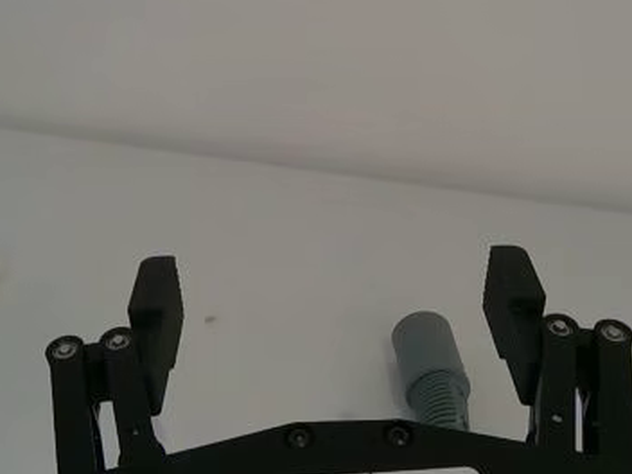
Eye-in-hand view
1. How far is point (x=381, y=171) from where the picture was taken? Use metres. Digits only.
0.474
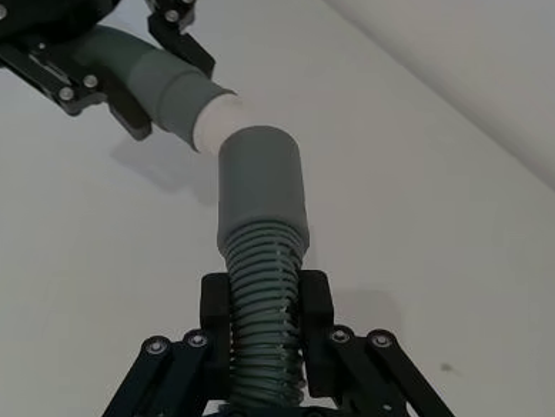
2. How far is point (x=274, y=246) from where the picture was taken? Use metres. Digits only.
0.170
